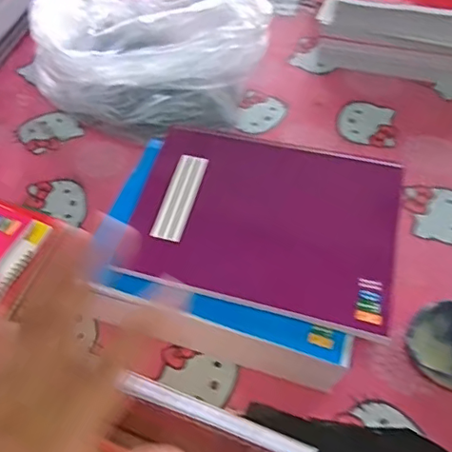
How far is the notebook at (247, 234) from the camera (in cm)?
53.5
